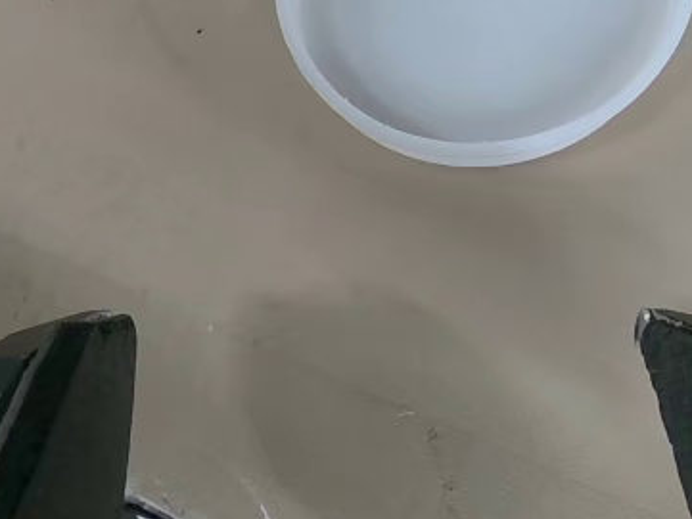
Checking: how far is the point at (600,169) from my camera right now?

I'd say 15.4 cm.

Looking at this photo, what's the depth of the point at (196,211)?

Its depth is about 16.6 cm.

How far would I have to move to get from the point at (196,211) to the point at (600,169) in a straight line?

Around 8.6 cm.

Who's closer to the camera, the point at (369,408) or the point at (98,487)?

Looks like the point at (98,487).

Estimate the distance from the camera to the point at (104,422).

Close to 8.4 cm.

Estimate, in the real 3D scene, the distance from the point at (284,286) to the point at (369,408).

Around 3.1 cm, point to point.

